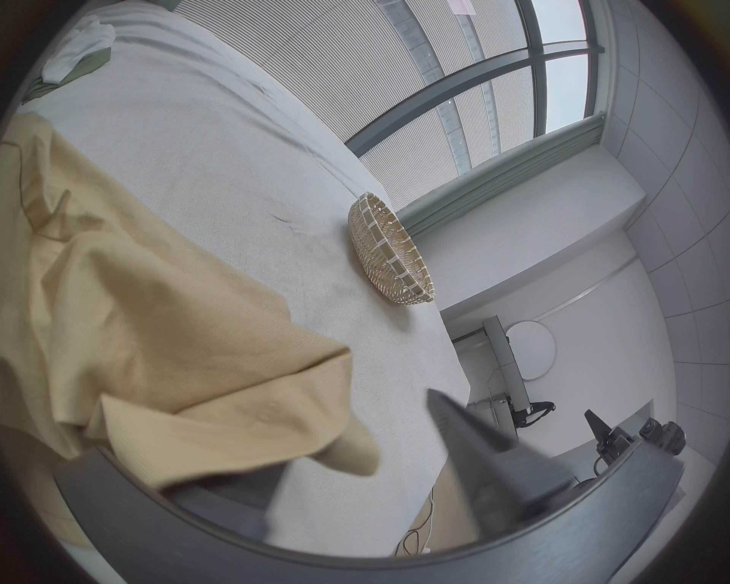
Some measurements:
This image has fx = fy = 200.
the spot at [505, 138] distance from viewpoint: 112.0 cm.
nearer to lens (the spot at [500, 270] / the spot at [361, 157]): The spot at [361, 157].
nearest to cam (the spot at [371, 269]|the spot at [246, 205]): The spot at [246, 205].
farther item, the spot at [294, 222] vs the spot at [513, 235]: The spot at [513, 235].
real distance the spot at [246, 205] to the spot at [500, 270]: 182.7 cm.
